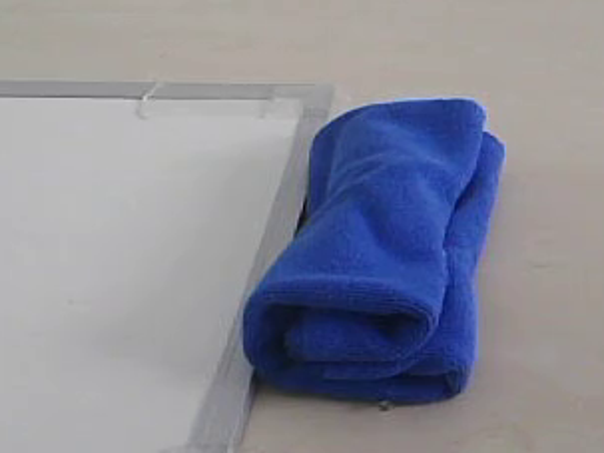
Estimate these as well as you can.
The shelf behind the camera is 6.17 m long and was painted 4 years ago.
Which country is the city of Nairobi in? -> Kenya
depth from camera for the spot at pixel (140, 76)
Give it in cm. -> 57.8 centimetres
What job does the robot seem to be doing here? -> Folding a towel
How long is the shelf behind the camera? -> 6.17 m
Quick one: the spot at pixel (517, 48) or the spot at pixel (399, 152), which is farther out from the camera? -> The spot at pixel (517, 48)
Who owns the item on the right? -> I can't tell from the photo who owns it.
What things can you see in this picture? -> I can see a folded blue towel and a white board with a grey frame on a pale surface.
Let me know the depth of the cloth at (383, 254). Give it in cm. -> 33.9 centimetres
